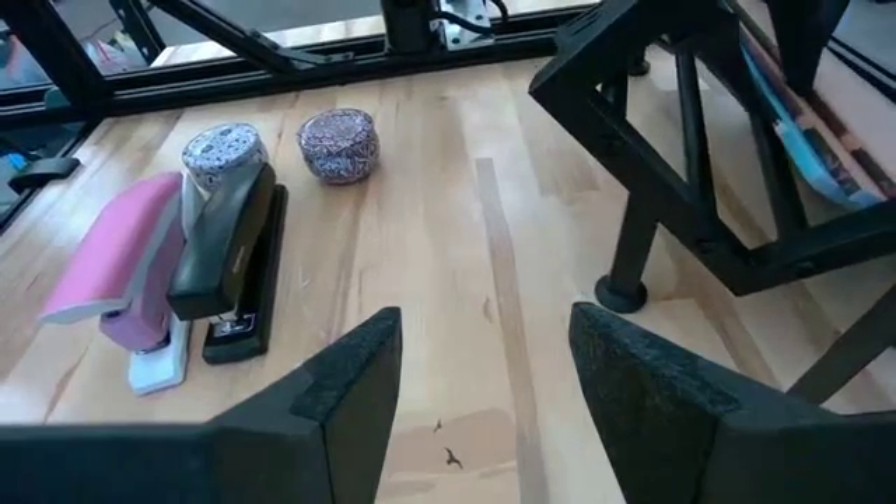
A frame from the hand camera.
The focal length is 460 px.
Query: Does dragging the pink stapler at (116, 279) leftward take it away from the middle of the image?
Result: yes
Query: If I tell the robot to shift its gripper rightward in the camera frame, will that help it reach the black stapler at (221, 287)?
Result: no
